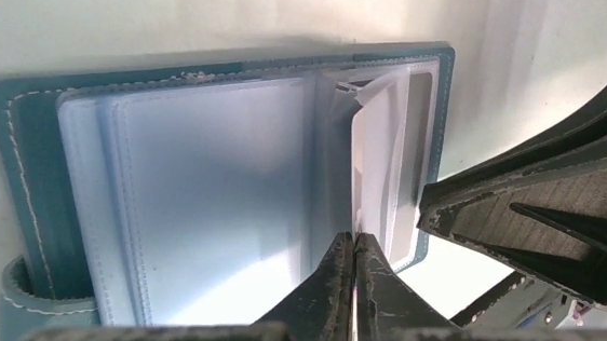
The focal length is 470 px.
A vertical line starts at the photo's centre and slides sideways. To cross the wallet before reaching a side edge, which way should it slide, left or right?

left

To centre the wallet in the shot, which way should the camera pan, left or right?

left

